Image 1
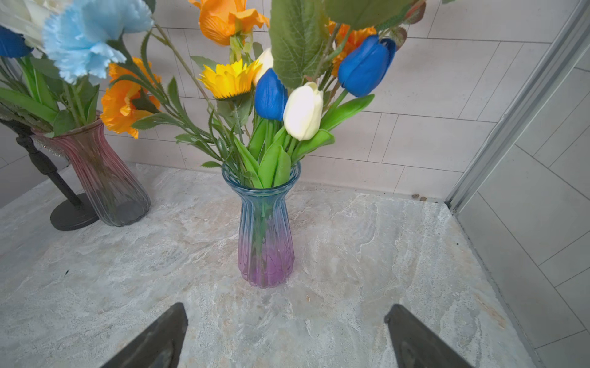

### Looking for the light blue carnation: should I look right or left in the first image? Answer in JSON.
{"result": "left"}

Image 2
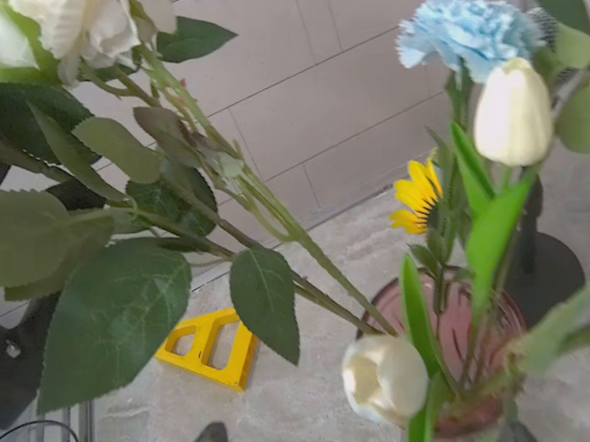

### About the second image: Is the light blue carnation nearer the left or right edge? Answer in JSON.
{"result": "right"}

